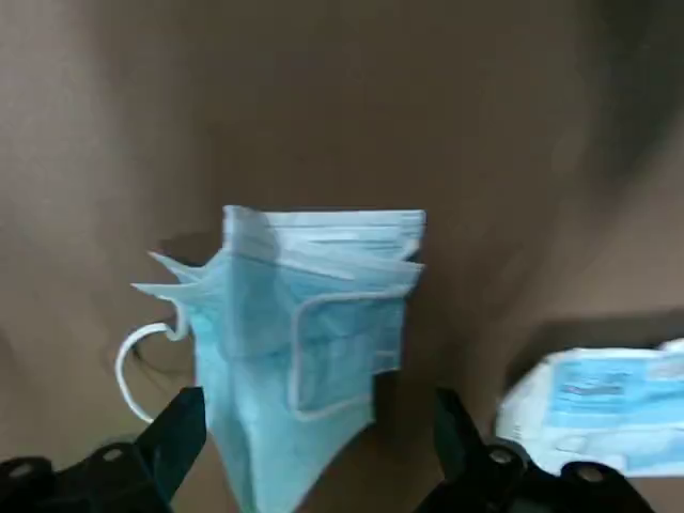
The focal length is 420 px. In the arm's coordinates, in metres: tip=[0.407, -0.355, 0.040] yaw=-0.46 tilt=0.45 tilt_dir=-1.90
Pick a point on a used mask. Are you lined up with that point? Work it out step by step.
Used mask: at (305, 321)
Spot straight below the gripper: (321, 341)
Error right in the image ≈ -0.007 m
Error up in the image ≈ 0.011 m
Image right, in the arm's axes = (cos(yaw), sin(yaw)) = (cos(-0.46), sin(-0.46)) = (0.896, -0.444)
Image up, in the arm's axes = (-sin(yaw), cos(yaw)) = (0.444, 0.896)
Move = error right * image right + error up * image up = -0.007 * (0.896, -0.444) + 0.011 * (0.444, 0.896) = (-0.001, 0.013) m
New position = tip + move = (0.407, -0.355) + (-0.001, 0.013) = (0.406, -0.342) m
Length of the move = sqrt((-0.001)^2 + 0.013^2) = 0.013 m
Lined up (within 0.02 m)? 0.013 < 0.02, so yes
